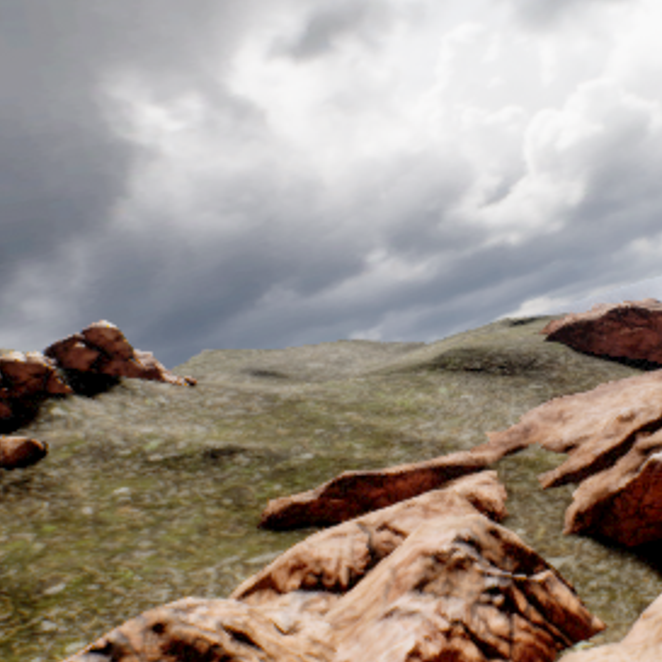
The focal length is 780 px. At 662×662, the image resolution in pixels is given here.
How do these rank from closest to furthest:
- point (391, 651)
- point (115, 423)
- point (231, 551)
point (391, 651), point (231, 551), point (115, 423)

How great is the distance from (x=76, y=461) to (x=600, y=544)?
44.2 meters

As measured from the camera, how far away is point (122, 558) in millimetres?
53744

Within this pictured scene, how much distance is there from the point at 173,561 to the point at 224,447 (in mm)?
18669

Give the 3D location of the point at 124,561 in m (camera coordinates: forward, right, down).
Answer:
(53.35, -12.37, 14.77)

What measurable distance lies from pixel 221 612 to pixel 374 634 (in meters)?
6.96

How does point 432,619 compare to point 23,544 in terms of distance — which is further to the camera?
point 23,544

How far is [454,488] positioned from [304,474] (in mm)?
14484

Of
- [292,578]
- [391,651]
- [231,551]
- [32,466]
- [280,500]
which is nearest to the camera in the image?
[391,651]

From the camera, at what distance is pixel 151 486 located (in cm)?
6562

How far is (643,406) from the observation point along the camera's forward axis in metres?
59.6

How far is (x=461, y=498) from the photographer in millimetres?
53462

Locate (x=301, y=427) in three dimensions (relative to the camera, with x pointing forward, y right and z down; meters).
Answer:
(76.66, -1.99, 9.50)

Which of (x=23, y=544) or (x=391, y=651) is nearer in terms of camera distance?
(x=391, y=651)

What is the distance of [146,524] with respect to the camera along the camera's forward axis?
196 feet

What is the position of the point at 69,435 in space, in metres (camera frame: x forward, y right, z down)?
(75.41, -22.27, 9.43)

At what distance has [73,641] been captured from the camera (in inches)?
1773

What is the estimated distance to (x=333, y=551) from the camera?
46989 millimetres

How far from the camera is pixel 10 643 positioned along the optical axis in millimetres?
45722

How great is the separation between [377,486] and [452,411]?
71.0ft

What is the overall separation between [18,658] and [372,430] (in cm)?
3629

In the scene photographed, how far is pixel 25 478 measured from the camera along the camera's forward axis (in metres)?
67.8

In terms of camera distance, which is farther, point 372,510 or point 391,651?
point 372,510
